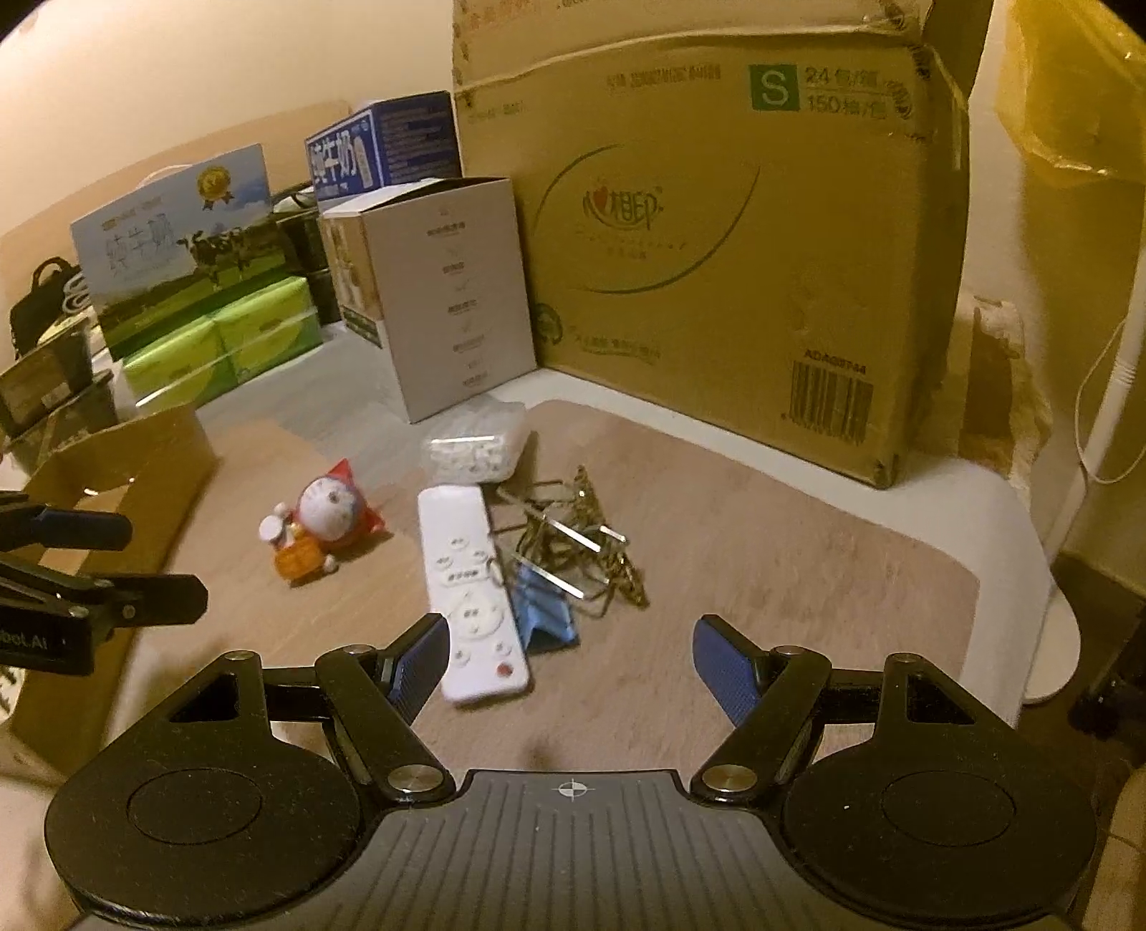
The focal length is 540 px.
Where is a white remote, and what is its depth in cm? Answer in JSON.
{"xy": [463, 573], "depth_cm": 26.9}
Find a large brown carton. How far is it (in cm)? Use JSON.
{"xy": [745, 215], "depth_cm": 27.2}
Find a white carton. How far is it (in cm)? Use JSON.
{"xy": [427, 276], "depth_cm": 37.7}
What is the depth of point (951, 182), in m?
0.234
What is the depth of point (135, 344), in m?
0.487
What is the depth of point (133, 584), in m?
0.134
